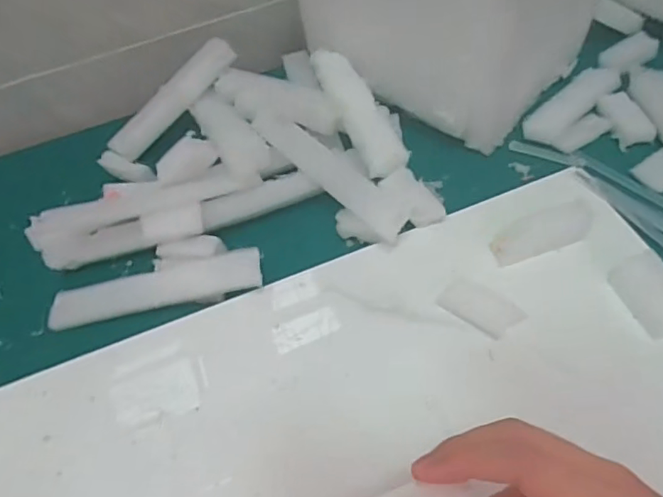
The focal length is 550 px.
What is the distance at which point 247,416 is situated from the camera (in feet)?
1.236

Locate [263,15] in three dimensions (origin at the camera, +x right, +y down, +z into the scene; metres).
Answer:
(-0.075, -0.262, 0.624)

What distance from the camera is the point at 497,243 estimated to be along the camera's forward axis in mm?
423

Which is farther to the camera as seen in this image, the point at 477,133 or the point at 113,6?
the point at 113,6

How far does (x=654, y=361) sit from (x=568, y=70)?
0.312 m

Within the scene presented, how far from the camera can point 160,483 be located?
14.27 inches

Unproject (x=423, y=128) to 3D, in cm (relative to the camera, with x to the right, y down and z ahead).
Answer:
(8.8, -11.5, 52.0)

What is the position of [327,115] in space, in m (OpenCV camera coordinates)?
(-0.003, -0.115, 0.477)

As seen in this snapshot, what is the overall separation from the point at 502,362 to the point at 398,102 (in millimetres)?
262

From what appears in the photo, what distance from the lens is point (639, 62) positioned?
1.730 ft

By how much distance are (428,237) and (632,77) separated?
27.7 cm

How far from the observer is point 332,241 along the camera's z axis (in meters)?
0.461

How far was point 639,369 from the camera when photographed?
1.193 ft

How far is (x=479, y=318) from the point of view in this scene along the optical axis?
39.7 cm

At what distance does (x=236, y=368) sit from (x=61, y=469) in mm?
126

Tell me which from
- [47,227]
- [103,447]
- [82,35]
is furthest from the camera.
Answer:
[82,35]

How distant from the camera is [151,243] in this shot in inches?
17.46

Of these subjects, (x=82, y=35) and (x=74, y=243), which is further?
(x=82, y=35)

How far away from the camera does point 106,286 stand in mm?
456

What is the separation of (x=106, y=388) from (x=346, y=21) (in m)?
0.364

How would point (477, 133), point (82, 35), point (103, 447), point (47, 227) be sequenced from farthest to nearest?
point (82, 35)
point (477, 133)
point (47, 227)
point (103, 447)

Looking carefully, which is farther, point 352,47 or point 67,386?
point 352,47

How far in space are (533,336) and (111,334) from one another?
321 millimetres
